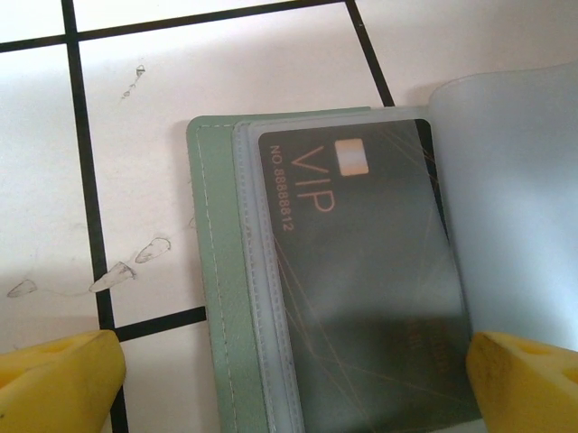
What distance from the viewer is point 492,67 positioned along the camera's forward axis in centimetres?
12.9

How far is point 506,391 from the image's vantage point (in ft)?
0.256

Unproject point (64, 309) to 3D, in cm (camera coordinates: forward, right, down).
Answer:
(9.7, -6.1, 2.5)

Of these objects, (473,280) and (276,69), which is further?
(276,69)

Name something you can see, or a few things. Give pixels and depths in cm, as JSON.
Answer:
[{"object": "open card holder", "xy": [209, 271], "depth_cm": 9.5}, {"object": "sleeved credit card", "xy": [361, 271], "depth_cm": 9.8}]

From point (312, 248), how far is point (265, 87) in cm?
5.8

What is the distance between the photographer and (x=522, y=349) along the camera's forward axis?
79 millimetres

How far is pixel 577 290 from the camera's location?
0.303 ft

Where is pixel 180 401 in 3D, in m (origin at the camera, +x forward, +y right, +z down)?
(0.093, -0.028, 0.048)

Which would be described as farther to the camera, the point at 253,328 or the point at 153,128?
the point at 153,128

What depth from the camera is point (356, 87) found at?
12.3 cm

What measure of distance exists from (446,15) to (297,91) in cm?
6.8

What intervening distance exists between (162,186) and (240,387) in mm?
61

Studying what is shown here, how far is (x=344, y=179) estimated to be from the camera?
104 mm

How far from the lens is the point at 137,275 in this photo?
0.330ft

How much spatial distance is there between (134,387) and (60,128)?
0.081 m

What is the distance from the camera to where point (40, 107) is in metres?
0.112

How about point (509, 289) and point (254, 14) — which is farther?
point (254, 14)
